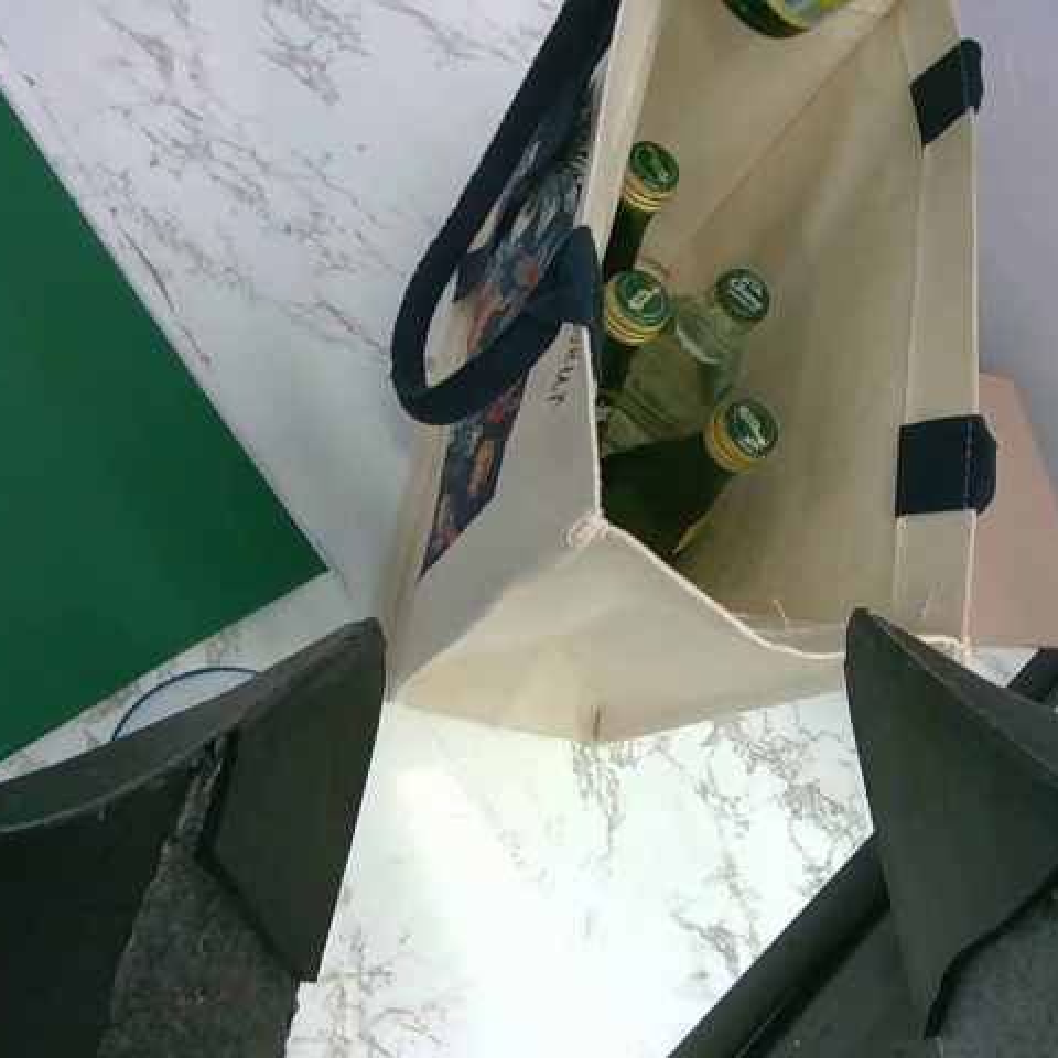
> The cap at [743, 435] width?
0.029 m.
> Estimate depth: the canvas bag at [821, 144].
0.443 m.
